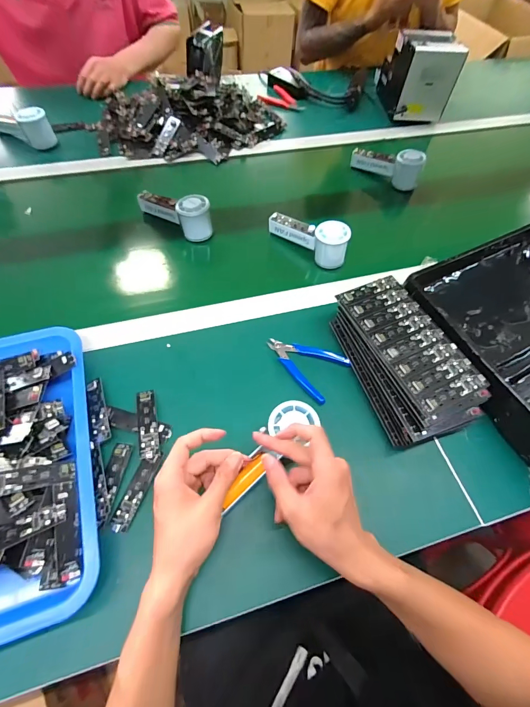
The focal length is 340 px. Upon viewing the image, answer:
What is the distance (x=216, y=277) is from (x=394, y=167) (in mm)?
450

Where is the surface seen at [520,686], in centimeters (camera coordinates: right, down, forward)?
(20.6, 26.8, 27.1)

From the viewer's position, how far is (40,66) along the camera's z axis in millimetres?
902

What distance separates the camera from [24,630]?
0.988ft

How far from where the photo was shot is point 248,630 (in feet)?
1.49

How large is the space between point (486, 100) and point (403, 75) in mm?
776

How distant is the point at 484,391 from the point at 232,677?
1.589 ft

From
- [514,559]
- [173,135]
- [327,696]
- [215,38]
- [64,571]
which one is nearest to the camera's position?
[64,571]

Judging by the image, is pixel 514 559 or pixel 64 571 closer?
pixel 64 571

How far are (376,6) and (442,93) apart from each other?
0.30m

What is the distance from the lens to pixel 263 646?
44.5 cm

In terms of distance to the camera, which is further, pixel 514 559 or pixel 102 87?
pixel 102 87

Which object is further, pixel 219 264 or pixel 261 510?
pixel 219 264

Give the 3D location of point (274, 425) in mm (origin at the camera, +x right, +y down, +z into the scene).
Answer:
(10, 81, 379)

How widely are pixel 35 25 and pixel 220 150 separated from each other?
599 mm

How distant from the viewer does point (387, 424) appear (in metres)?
0.43

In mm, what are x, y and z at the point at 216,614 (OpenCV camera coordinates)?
(-48, 257, 332)

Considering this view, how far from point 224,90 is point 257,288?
20.04 inches

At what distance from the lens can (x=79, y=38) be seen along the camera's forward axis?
87.0 cm

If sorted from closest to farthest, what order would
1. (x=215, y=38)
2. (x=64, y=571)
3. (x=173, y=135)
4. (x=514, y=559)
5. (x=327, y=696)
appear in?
(x=64, y=571) < (x=327, y=696) < (x=514, y=559) < (x=173, y=135) < (x=215, y=38)

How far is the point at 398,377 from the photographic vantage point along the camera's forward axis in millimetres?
410

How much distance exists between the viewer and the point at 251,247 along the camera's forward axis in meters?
0.65

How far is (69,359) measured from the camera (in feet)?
1.40
